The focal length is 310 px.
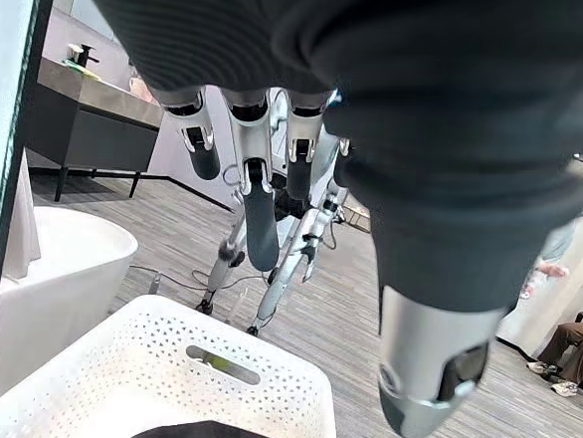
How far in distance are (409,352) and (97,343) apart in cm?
39.2

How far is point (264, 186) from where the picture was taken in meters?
0.153

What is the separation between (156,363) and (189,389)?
0.180 feet

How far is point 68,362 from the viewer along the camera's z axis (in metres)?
0.303

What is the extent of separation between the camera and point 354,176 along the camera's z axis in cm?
6.2

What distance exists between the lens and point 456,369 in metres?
0.066

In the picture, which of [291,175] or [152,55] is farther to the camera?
[291,175]

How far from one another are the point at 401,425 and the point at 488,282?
0.044 metres

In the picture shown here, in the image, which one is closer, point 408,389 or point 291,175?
point 408,389

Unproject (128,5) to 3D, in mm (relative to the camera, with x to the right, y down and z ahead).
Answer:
(-31, -41, 63)

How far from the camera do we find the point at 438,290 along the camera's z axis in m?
0.059

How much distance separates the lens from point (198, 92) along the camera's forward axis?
13.6 cm

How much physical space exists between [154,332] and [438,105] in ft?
1.444

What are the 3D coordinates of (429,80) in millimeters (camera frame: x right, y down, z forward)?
(20, -20, 47)

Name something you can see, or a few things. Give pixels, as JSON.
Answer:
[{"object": "white tub", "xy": [60, 269]}]

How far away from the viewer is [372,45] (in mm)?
49

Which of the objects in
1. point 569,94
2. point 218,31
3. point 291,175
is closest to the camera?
point 569,94

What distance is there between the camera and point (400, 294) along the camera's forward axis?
65 millimetres
